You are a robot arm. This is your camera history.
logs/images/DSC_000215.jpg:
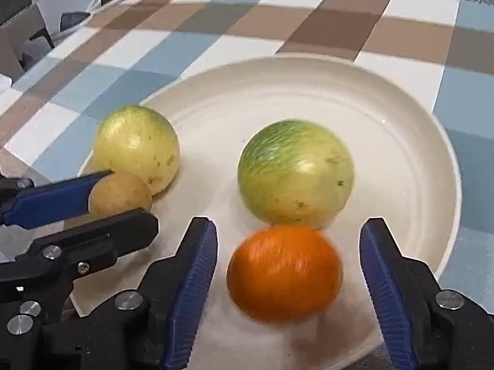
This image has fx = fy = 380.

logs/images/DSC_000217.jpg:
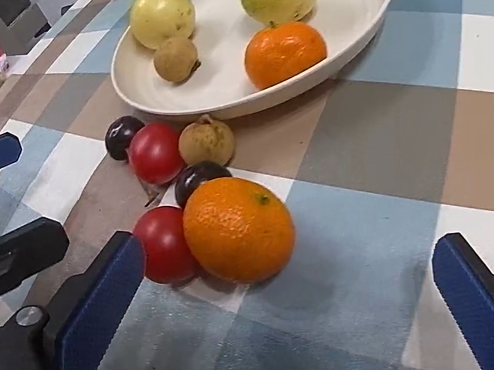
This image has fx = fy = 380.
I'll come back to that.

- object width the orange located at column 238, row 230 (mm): 40
